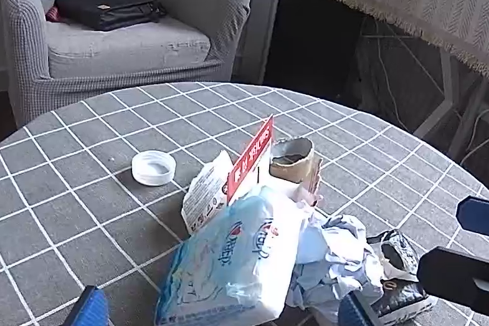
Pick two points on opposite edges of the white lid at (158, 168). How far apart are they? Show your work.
Real span ≈ 3.3 cm
Edge pixels: (131, 168), (175, 168)
Span in pixels = 175 - 131 = 44 px
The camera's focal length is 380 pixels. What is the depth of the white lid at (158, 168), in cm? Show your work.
Distance = focal length * real span / span in pixels = 380 * 3.3 / 44 = 28.5 cm
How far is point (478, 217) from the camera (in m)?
0.165
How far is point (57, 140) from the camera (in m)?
0.294
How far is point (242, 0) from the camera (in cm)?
101.9
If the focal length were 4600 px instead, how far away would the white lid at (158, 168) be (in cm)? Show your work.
Distance = focal length * real span / span in pixels = 4600 * 3.3 / 44 = 345.0 cm
